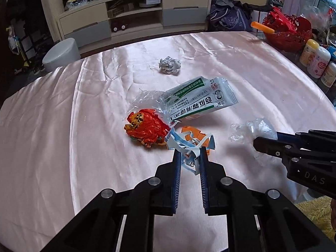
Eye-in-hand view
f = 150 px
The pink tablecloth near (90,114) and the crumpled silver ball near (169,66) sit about 0.190 m from each other.
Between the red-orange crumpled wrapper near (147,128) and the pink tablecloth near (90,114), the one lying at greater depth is the pink tablecloth.
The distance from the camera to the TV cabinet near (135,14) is 1.244 m.
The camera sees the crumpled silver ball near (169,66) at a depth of 0.319 m.
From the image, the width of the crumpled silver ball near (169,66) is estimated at 0.047 m.
